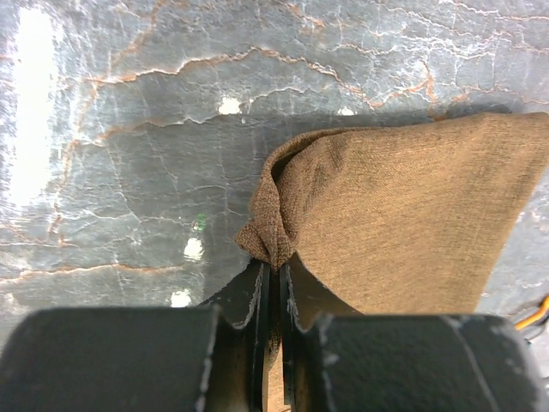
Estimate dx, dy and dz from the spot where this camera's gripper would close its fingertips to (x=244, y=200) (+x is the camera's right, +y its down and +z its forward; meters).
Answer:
(-0.016, -0.022, 0.021)

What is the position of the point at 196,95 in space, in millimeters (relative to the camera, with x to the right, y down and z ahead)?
(-34, -46, 139)

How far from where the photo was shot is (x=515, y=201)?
222mm

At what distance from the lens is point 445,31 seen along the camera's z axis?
171mm

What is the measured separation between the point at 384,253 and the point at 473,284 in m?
0.095

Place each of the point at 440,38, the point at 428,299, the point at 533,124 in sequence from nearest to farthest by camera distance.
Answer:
the point at 440,38, the point at 533,124, the point at 428,299

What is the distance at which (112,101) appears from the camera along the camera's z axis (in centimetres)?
12.9

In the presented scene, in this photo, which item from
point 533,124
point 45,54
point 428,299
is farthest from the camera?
point 428,299

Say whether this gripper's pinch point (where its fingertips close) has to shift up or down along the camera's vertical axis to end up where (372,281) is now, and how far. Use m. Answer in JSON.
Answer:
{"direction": "down", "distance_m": 0.031}

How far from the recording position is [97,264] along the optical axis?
0.512ft

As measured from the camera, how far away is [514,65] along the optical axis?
20.0 centimetres

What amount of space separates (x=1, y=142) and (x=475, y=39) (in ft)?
0.743

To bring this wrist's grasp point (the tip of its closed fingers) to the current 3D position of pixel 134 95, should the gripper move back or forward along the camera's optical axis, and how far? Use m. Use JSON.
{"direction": "back", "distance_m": 0.019}

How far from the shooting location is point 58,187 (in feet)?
0.442

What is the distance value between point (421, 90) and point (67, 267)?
19.9 cm

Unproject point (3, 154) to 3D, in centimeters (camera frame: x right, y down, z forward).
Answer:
(-10.2, -2.0, 12.3)

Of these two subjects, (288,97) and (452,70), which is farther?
(452,70)

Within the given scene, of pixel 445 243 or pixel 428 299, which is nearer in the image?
pixel 445 243

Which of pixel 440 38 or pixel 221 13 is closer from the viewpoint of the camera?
pixel 221 13

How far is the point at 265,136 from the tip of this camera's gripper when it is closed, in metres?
0.054

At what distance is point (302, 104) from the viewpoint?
0.159 m

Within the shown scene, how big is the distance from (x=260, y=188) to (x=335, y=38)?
0.251 feet

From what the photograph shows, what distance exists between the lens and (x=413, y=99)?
0.183 metres

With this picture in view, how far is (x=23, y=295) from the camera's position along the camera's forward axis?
0.490 ft

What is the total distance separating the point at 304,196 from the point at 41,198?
109mm

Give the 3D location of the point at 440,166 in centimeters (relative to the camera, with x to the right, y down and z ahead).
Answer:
(9.2, -2.3, 19.1)

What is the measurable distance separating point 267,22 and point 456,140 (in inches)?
4.74
